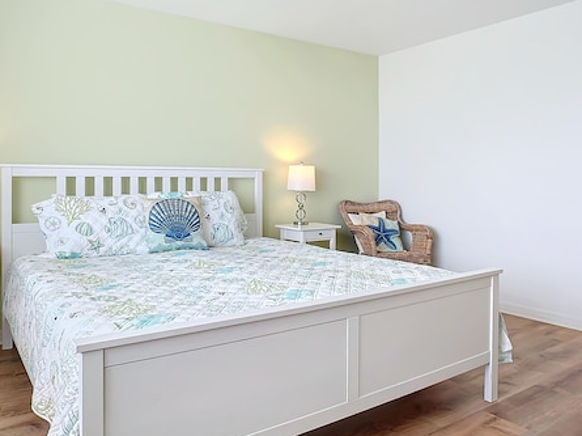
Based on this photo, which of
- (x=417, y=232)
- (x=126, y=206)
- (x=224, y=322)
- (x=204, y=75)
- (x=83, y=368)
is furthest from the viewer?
(x=417, y=232)

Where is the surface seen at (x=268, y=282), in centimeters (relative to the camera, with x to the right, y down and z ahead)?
(-11, 29, 219)

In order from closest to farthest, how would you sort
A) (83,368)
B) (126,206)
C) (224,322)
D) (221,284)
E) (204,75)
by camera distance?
1. (83,368)
2. (224,322)
3. (221,284)
4. (126,206)
5. (204,75)

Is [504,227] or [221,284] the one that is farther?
[504,227]

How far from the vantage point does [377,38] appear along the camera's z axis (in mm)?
4408

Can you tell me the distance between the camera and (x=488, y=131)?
422cm

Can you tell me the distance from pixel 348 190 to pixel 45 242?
294 centimetres

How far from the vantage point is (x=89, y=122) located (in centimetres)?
328

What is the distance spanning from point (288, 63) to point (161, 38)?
1.25m

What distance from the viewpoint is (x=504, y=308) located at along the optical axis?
421 cm

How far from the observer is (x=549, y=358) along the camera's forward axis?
3.15 meters

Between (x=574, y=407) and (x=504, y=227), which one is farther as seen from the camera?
(x=504, y=227)

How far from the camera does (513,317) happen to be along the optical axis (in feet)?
13.3

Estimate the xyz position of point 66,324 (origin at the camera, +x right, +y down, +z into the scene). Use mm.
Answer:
(-770, 363, 1576)

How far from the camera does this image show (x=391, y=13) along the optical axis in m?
3.73

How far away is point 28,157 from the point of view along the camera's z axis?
120 inches

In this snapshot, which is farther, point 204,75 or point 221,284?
point 204,75

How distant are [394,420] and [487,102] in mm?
2991

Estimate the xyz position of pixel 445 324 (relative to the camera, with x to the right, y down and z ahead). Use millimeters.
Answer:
(691, 476, 2255)

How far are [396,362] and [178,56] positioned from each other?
280cm

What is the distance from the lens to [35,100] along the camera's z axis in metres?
3.06

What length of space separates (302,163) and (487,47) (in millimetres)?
1851

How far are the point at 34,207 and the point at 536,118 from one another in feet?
12.3
